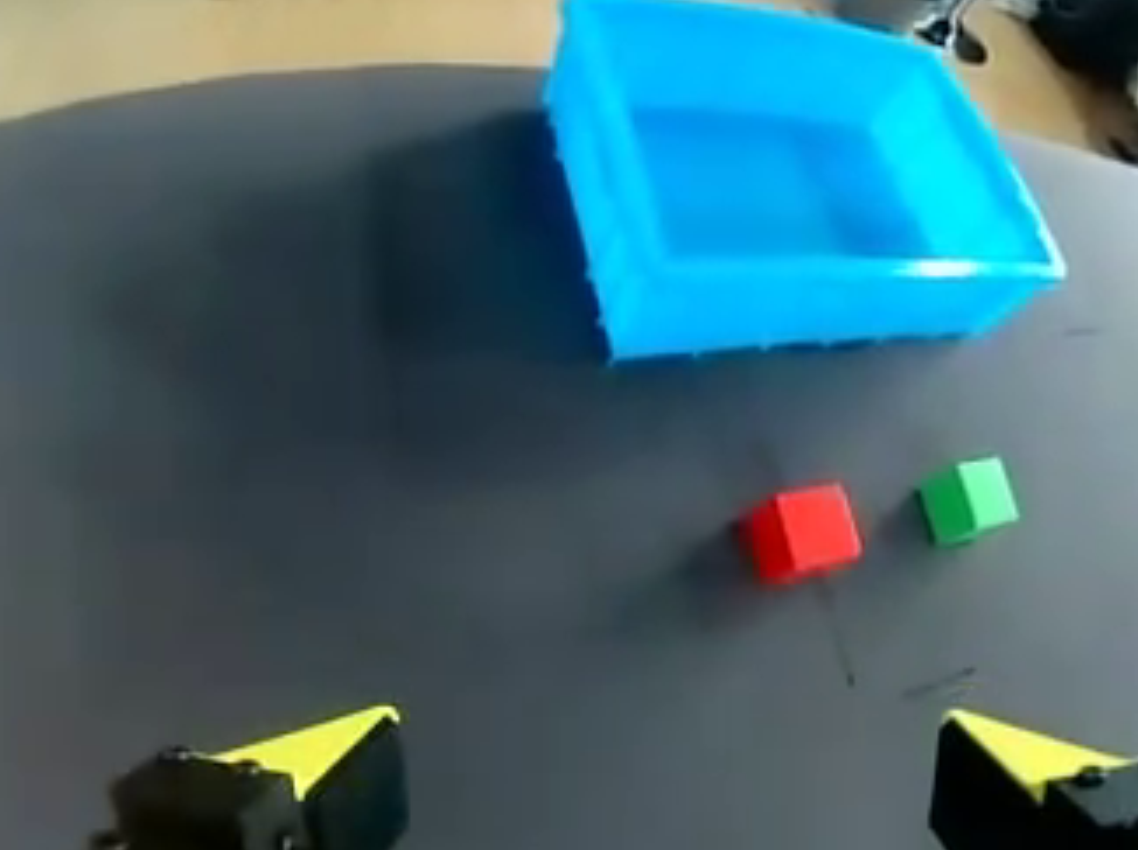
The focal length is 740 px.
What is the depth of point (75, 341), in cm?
22.8
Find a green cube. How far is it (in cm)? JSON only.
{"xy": [971, 498], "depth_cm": 29.8}
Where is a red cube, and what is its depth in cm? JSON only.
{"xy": [800, 533], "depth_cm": 26.8}
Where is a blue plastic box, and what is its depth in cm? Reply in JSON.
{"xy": [786, 176], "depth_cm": 37.5}
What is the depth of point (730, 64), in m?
0.35
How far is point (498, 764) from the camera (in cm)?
23.0
